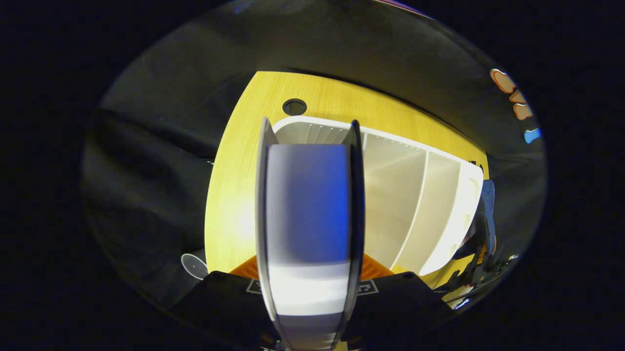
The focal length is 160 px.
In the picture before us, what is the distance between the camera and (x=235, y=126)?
0.299 metres

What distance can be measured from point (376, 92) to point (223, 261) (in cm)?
63.8

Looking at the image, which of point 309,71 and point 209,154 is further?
point 209,154

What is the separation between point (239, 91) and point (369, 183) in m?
0.444

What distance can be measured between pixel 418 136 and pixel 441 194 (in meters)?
0.275

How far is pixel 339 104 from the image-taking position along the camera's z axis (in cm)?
34.5

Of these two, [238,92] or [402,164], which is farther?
[238,92]

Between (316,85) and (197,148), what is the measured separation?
1.501 feet

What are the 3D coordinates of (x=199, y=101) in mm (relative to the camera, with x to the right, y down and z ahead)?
(-285, -223, 265)

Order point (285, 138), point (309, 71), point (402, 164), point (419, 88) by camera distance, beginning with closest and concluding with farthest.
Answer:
point (285, 138)
point (402, 164)
point (419, 88)
point (309, 71)

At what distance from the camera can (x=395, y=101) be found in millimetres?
373

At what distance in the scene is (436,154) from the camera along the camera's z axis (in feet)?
0.517

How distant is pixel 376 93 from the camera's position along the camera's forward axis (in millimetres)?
365

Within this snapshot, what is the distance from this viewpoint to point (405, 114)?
14.74 inches

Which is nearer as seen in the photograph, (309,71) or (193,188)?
(309,71)

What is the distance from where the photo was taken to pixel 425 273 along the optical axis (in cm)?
17.0

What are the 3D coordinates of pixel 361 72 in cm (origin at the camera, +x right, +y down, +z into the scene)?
(11.5, -29.3, 28.1)

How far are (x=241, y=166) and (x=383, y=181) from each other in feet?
0.893

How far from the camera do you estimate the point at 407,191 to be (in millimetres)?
182

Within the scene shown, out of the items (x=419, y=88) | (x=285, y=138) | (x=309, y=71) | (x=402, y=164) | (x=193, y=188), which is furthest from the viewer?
(x=193, y=188)

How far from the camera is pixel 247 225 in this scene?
0.936 ft

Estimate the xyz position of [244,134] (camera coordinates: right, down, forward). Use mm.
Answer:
(-149, -111, 302)

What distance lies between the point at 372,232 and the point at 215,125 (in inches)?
20.93
